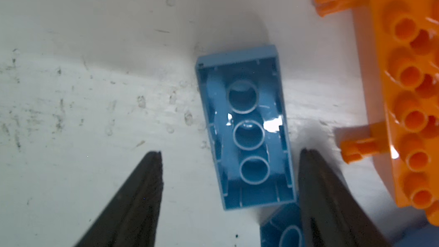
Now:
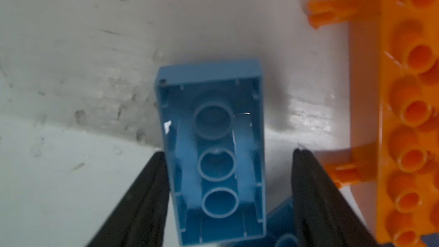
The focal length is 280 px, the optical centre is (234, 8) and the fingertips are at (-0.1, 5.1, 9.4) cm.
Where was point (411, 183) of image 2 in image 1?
[419, 145]
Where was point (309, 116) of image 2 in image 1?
[327, 96]
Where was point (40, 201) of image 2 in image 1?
[112, 175]
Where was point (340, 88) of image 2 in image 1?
[352, 69]
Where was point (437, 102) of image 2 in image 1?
[432, 70]
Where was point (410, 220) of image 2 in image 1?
[425, 182]
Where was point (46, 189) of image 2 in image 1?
[116, 164]
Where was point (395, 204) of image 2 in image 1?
[407, 165]
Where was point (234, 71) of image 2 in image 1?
[255, 53]
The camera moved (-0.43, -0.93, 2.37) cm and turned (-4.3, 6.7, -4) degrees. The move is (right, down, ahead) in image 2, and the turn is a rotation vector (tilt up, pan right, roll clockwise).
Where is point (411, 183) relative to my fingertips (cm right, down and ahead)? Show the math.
In image 1: (419, 145)
Lens distortion: small
Without the rotation = (419, 145) rotated by (4.3, -6.7, 4) degrees = (362, 122)
Shift in y = 122 - 183 = -61 px
Pixels from centre = 122 - 8 = 114 px
Depth = (focal length * move down - pixels from centre * move ahead) / shift = (280 * (-0.93) - 114 * 2.37) / (-61) = (-260.4 - 270.18) / (-61) = -530.58 / (-61) = 8.7 cm
Right of the camera ≈ 5.5 cm
Down from the camera ≈ 5.1 cm
From the fingertips = (right, down, depth) - fingertips = (5.5, 5.1, 8.7) - (-0.1, 5.1, 9.4) = (5.6, 0.0, -0.7) cm
Between the fingers? no
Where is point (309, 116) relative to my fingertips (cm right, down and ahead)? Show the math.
In image 1: (327, 96)
Lens distortion: small
Without the rotation = (327, 96) rotated by (4.3, -6.7, 4) degrees = (285, 76)
Shift in y = 76 - 116 = -40 px
Pixels from centre = 76 - 8 = 68 px
Depth = (focal length * move down - pixels from centre * move ahead) / shift = (280 * (-0.93) - 68 * 2.37) / (-40) = (-260.4 - 161.16) / (-40) = -421.56 / (-40) = 10.5 cm
Right of the camera ≈ 2.8 cm
Down from the camera ≈ 3.8 cm
From the fingertips = (right, down, depth) - fingertips = (2.8, 3.8, 10.5) - (-0.1, 5.1, 9.4) = (2.9, -1.3, 1.1) cm
Between the fingers? no
